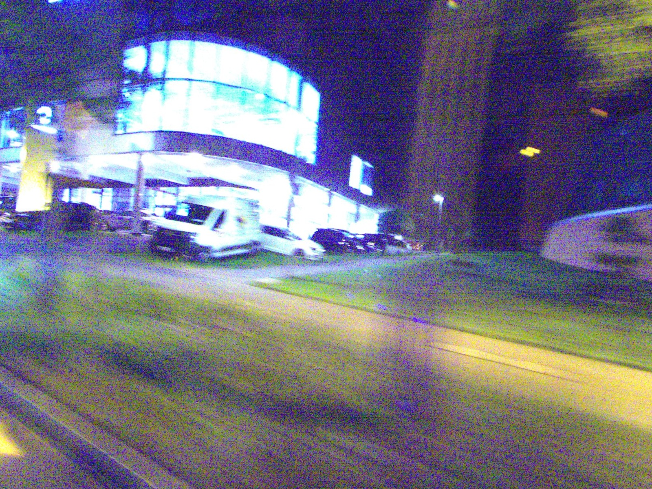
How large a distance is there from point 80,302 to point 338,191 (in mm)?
26210

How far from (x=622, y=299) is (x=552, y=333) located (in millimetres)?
5071

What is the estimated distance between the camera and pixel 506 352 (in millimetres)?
6172

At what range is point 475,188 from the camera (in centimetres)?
3346

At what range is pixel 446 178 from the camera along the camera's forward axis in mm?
2933

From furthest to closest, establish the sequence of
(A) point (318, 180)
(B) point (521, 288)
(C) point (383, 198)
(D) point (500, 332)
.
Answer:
(C) point (383, 198)
(A) point (318, 180)
(B) point (521, 288)
(D) point (500, 332)

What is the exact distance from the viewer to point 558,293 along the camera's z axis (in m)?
11.6

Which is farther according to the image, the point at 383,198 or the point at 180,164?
the point at 383,198

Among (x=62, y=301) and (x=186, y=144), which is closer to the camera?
(x=62, y=301)

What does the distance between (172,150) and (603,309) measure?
2085 centimetres

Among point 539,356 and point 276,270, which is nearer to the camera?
point 539,356

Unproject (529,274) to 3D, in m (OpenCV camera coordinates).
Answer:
(8.35, 1.16, 16.08)

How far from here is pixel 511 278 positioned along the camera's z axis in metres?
14.6

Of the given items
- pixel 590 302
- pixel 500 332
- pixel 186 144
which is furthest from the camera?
pixel 186 144

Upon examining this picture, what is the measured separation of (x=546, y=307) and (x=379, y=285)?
4501 mm

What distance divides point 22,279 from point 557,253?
78.9 ft

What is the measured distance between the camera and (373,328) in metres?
6.92

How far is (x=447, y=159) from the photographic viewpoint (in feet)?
9.75

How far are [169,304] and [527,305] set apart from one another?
816cm

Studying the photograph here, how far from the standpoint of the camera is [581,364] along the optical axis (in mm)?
5892

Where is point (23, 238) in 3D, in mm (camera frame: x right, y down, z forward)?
(-12373, -209, 17052)

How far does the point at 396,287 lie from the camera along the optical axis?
38.1ft

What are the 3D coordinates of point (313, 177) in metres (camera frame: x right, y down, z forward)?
(-0.84, -4.40, 27.47)
